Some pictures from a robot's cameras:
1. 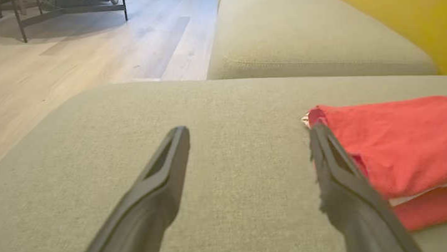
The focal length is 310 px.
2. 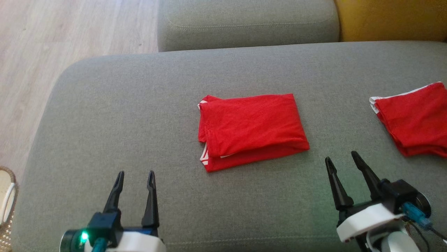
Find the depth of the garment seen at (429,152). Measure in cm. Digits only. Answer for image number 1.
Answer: 25.2
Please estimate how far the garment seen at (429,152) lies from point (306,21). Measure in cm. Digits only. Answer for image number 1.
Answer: 69.5
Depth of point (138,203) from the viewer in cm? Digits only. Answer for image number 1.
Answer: 7.4
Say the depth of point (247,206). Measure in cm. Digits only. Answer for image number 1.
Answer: 27.3
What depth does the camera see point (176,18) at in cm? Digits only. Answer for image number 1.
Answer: 234.0
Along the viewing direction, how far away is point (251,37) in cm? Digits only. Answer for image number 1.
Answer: 76.3
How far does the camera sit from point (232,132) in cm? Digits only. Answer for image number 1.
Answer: 36.4
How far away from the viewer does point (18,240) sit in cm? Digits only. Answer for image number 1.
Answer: 26.4
